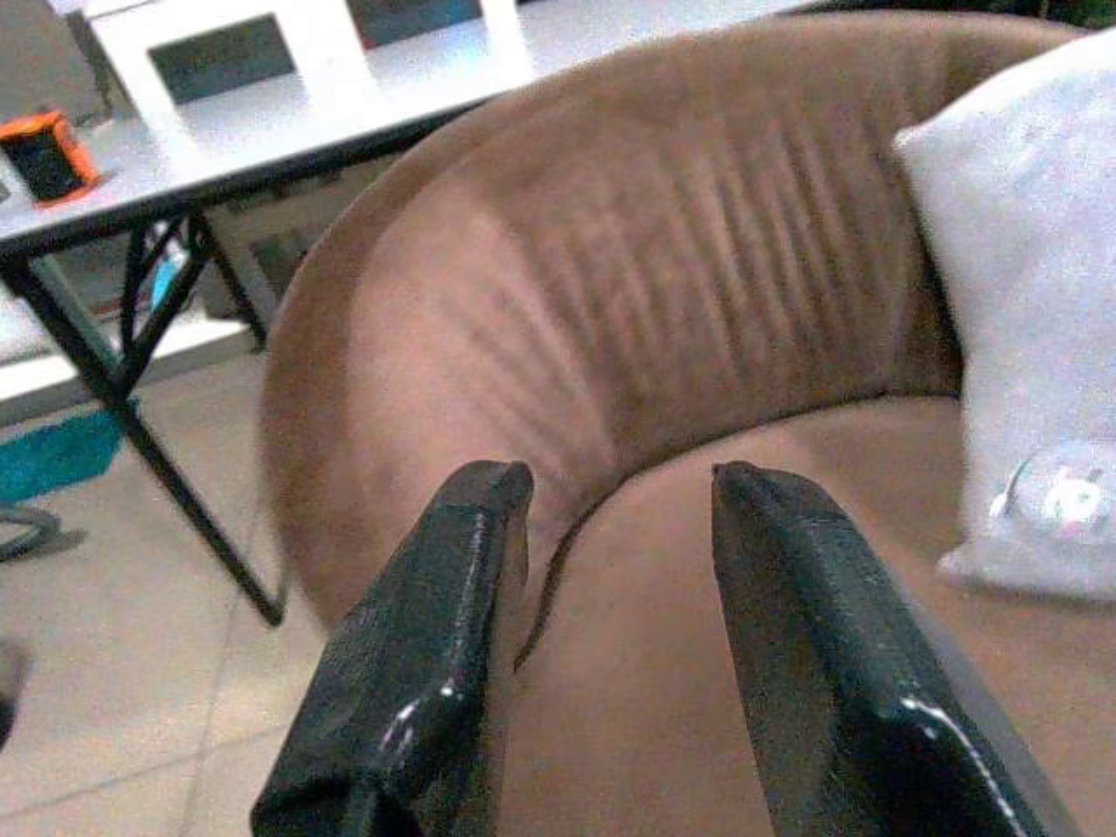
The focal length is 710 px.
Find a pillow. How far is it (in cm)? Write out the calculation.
Pixel: (1013, 166)
Edges: (1006, 72), (1006, 585)
Span in pixels = 585 - 72 = 513 px
Actual span ≈ 37.6 cm
Distance = focal length * actual span / span in pixels = 710 * 37.6 / 513 = 52.0 cm
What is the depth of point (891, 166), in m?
0.647
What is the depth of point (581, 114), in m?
0.646
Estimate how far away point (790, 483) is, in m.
0.089
